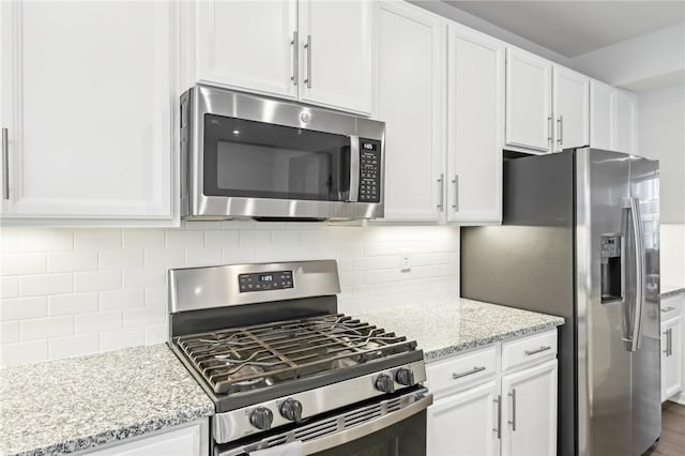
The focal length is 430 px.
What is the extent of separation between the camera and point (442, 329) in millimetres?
1964

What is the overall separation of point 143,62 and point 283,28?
0.52m

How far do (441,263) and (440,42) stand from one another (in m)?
1.24

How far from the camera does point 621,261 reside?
2232 mm

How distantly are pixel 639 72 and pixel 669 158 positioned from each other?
734 mm

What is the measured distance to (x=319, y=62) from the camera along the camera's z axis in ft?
5.53

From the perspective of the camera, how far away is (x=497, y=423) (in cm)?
193

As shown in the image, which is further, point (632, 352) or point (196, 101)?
point (632, 352)

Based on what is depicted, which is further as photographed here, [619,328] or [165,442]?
[619,328]

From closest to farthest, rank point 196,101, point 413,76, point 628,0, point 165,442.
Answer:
point 165,442
point 196,101
point 413,76
point 628,0

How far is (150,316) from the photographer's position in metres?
1.67

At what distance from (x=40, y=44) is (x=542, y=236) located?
7.32ft

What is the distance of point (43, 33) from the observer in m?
1.22

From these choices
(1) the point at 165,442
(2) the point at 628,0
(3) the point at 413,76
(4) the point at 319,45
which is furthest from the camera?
(2) the point at 628,0

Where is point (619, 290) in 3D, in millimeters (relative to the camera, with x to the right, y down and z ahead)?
(1444, 327, 2246)

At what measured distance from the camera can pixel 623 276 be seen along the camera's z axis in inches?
87.7

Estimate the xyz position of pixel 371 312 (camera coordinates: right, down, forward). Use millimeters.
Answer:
(156, 445, 2281)

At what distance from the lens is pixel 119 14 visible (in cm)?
133

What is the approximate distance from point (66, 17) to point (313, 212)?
96 cm

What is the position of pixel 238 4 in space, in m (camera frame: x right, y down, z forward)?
(-0.37, -0.78, 1.51)

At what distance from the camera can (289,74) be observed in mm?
1617

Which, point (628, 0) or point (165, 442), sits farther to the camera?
point (628, 0)

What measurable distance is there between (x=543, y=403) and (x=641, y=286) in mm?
852
